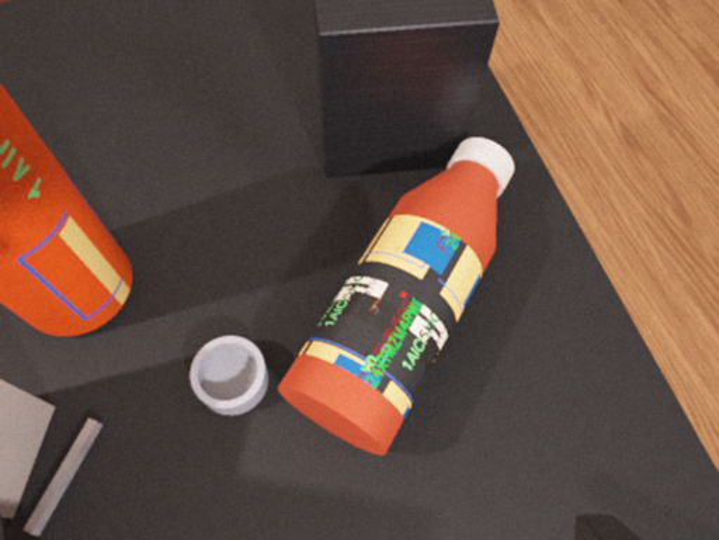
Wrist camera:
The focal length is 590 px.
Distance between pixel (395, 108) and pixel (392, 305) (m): 0.10
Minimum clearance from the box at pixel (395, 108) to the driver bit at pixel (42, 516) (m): 0.16
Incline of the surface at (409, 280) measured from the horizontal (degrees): 3
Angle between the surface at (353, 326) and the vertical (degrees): 70
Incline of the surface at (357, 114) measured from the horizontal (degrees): 90
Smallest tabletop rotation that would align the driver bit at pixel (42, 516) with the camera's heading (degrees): 19
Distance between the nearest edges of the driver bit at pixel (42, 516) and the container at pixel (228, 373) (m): 0.04
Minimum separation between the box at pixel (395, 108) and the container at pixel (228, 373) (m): 0.10
